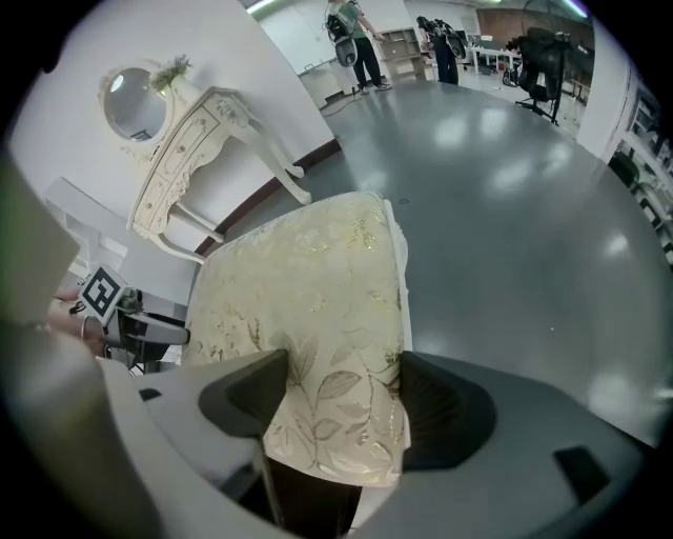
Where along the depth axis is the spot at pixel (470, 244), counting from the camera in millimeters?

roughly 426 millimeters

Looking from the camera, how much further away is the spot at pixel (256, 222) than the spot at pixel (456, 264) in millimeters?

roughly 678 millimeters

When you look at this picture and think about how far things are from the camera, which would you say is nearer, the spot at pixel (404, 159) or the spot at pixel (450, 336)?

the spot at pixel (450, 336)

How far is it from the spot at pixel (444, 232) over to the spot at pixel (456, 264) in millimeters?

roughly 129 millimeters

How far back from the lens is the spot at pixel (444, 232) in millimeters?

roughly 484 millimeters

Compute the depth of the spot at pixel (281, 142) in camera coordinates. In millimeters, please.

roughly 863 millimeters

I'm wondering how far the spot at pixel (470, 244) is from the spot at pixel (404, 159). In millimeters, please.

roughly 597 millimeters

